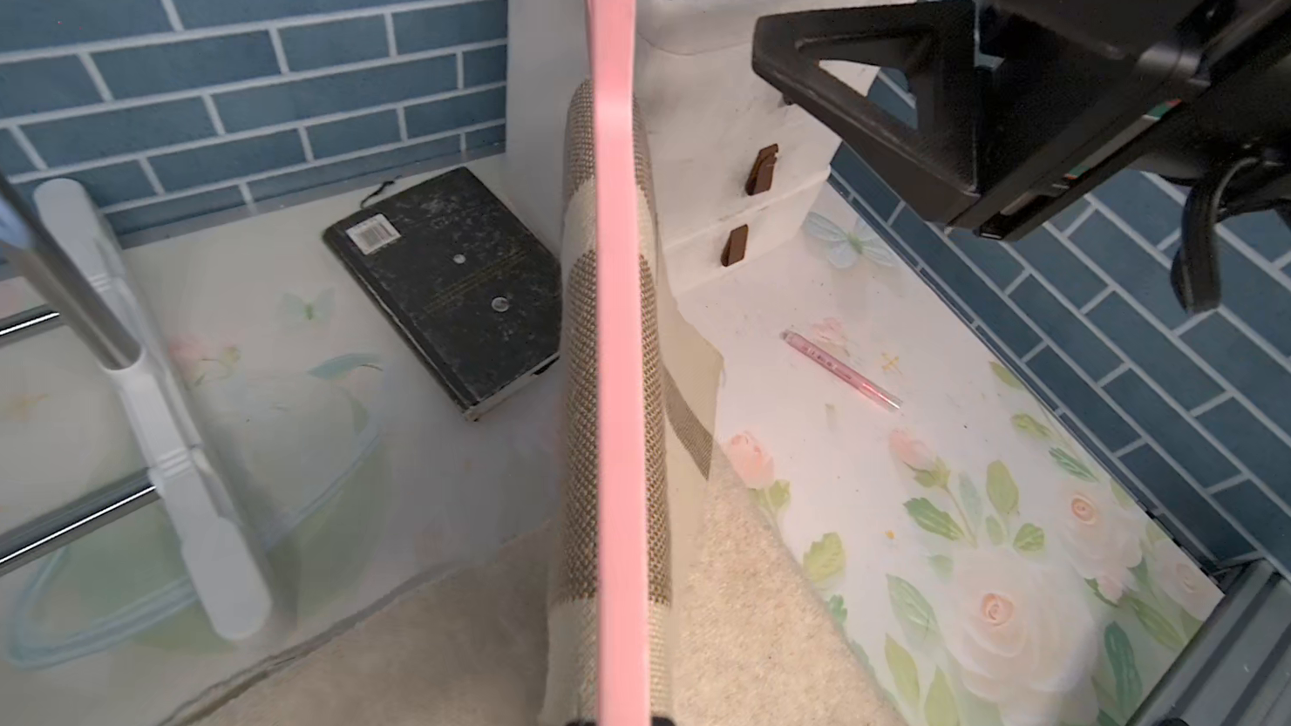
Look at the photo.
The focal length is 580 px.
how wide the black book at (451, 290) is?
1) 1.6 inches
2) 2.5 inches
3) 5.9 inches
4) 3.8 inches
3
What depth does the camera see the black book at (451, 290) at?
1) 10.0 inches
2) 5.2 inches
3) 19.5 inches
3
